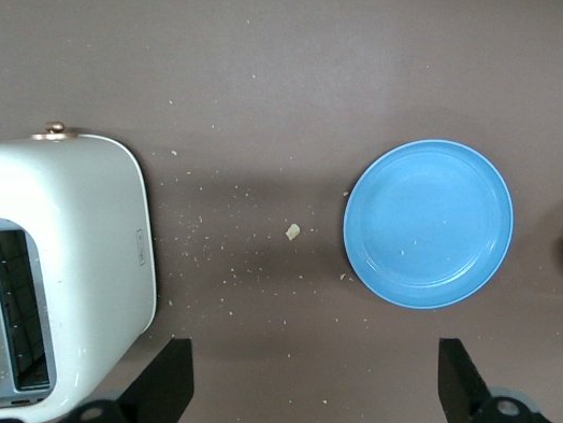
Query: How far must the end effector move forward until its tips are level with the plate at 429,214? Tell me briefly.
Result: Roughly 32.6 cm.
Query: Alignment to the plate at 429,214, two components please: lateral and vertical. Answer in a sentence.
Result: Adjust 11.1 cm right and 0.5 cm up.
